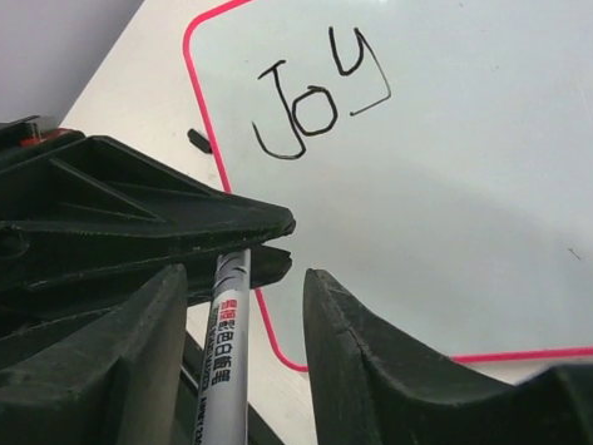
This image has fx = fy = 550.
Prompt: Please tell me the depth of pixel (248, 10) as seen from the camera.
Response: 394 mm

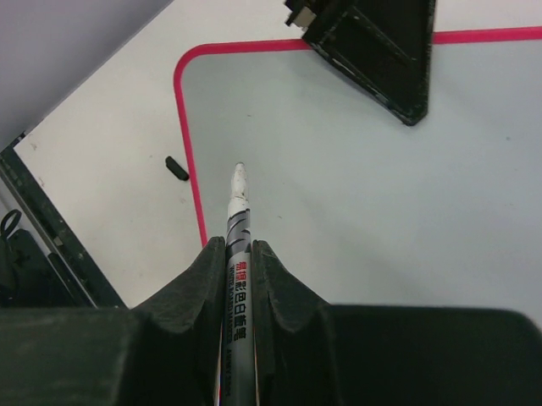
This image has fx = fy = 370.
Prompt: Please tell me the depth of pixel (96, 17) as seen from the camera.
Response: 571 mm

